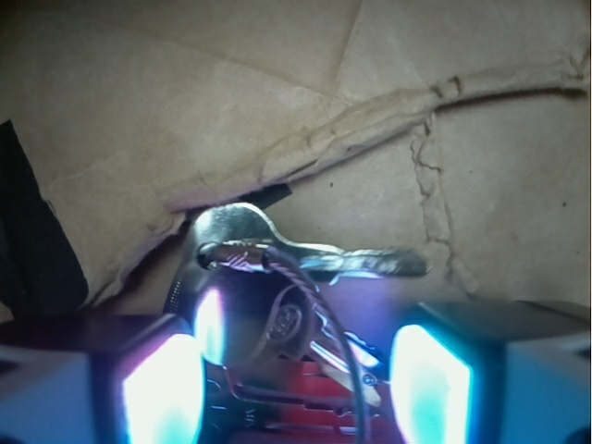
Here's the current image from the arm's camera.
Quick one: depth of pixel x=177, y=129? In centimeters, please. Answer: ~6.4 centimeters.
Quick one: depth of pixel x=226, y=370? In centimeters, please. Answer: ~6.8 centimeters.
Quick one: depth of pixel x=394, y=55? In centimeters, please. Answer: ~6.1 centimeters.
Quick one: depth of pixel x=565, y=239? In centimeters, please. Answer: ~6.1 centimeters.
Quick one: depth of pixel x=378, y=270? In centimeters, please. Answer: ~6.5 centimeters.
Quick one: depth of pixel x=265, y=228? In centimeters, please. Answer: ~6.2 centimeters.
